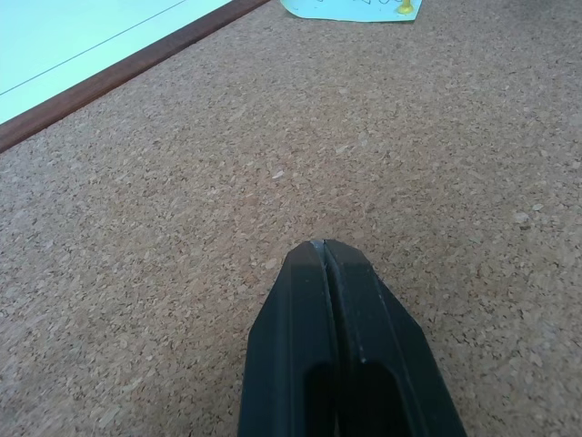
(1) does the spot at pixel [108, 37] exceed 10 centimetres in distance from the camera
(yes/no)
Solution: Yes
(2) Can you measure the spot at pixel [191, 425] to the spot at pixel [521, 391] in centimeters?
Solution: Around 7.8 centimetres.
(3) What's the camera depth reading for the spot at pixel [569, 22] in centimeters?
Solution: The camera is 16.2 centimetres from the spot at pixel [569, 22].
